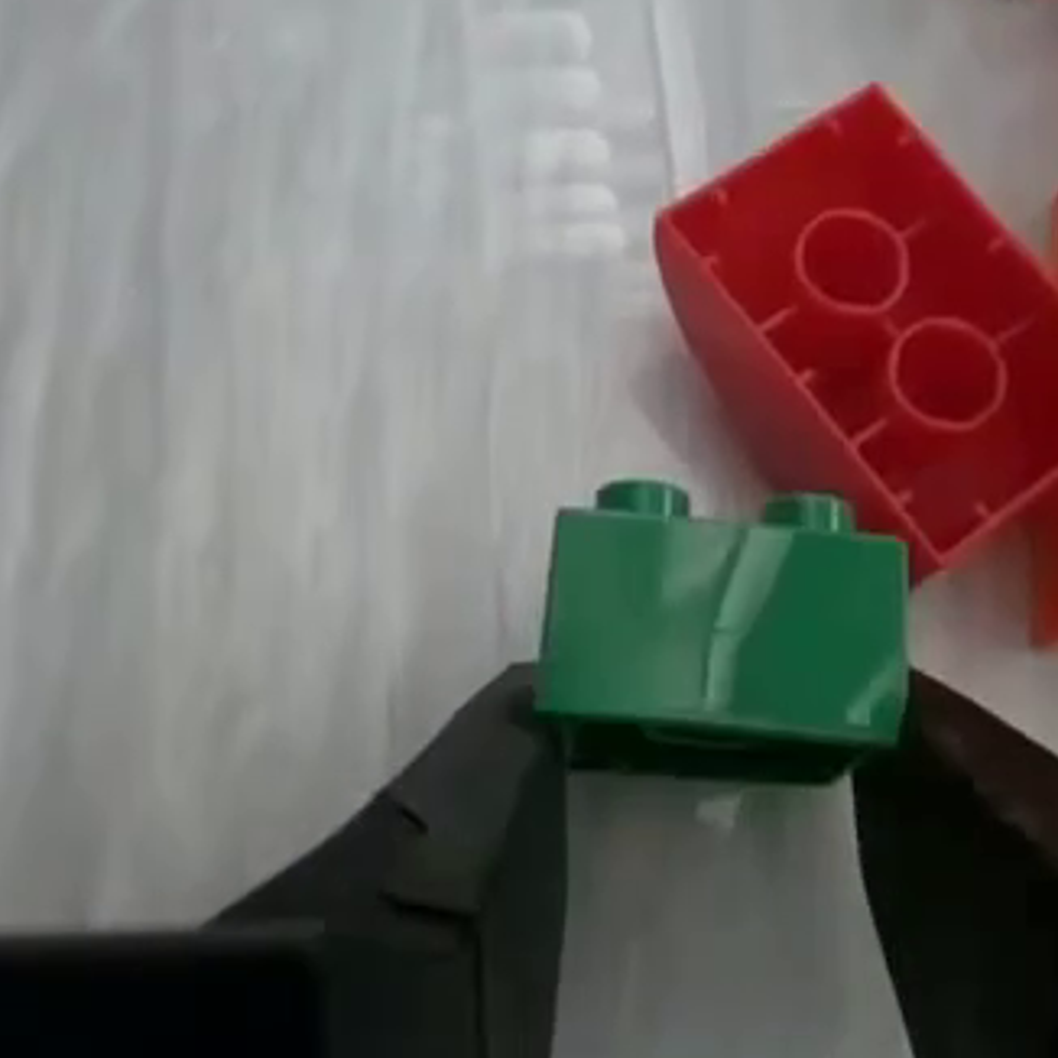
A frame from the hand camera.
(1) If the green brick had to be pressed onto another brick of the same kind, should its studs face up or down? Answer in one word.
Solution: Up
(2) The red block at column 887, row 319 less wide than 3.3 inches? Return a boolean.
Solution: True
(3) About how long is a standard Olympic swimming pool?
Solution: 50 metres
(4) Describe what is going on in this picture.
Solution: Dark gripper fingers are on either side of a green toy brick above a pale, streaky surface. A red toy brick lies nearby with its hollow underside showing, and something orange-red is partly visible at the right edge.
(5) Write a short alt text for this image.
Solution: A green toy brick between dark gripper fingers, with a red brick lying beside it on a pale surface.
